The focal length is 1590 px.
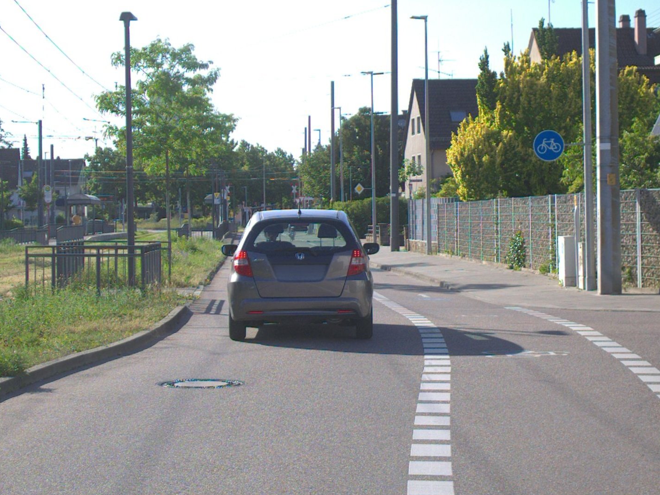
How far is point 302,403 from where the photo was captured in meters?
12.6

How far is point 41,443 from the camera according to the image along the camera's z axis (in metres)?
10.4

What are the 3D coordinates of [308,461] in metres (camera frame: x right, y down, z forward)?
(-0.13, 1.31, 9.78)

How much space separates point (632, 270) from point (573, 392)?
1623cm

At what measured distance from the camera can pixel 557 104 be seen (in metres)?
53.8

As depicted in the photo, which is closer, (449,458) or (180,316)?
(449,458)

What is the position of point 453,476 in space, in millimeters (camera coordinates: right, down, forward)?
(718, 1323, 9287)

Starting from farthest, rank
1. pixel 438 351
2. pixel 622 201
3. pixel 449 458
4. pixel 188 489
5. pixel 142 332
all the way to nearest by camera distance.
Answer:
pixel 622 201
pixel 142 332
pixel 438 351
pixel 449 458
pixel 188 489

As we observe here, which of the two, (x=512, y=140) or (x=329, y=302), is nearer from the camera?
(x=329, y=302)

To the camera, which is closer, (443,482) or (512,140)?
(443,482)

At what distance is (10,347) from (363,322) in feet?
12.8

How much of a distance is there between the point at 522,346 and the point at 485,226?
106ft

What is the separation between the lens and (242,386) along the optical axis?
45.4 feet

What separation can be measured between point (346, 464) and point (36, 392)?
13.9 ft

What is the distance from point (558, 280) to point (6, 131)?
41875mm

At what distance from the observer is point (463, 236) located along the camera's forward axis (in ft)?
182

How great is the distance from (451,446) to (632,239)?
761 inches

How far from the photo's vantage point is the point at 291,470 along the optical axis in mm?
9462

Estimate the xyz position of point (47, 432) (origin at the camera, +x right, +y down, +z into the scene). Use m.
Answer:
(-1.94, 1.26, 10.90)

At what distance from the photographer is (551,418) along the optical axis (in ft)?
38.8

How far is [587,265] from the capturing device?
32.8 metres

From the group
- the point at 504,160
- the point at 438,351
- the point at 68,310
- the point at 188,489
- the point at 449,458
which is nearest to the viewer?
the point at 188,489

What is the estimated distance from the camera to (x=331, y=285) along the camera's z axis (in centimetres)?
1732
